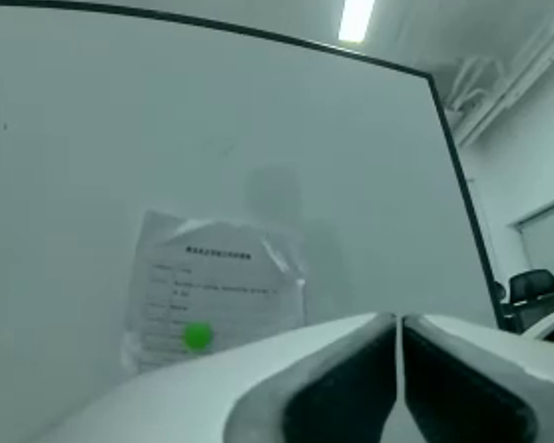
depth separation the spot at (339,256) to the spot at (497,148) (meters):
2.132
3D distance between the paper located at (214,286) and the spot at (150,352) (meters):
0.100
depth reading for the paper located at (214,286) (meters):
0.366
